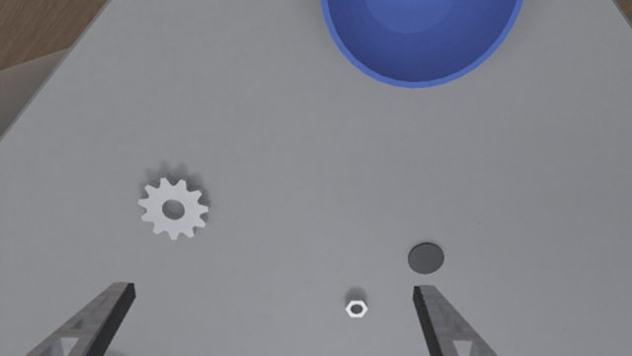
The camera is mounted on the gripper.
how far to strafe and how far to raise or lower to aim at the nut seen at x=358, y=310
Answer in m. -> right: 0.042 m / down: 0.120 m
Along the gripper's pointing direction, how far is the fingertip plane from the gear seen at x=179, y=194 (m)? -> about 0.140 m
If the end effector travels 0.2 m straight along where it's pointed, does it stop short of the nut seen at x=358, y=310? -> no
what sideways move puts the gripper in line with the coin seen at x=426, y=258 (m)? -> right: 0.084 m
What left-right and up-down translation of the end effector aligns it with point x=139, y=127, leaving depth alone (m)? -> left: 0.088 m / up: 0.007 m
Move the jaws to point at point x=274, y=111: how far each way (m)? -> left: 0.010 m / up: 0.016 m
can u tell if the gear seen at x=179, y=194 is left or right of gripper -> left
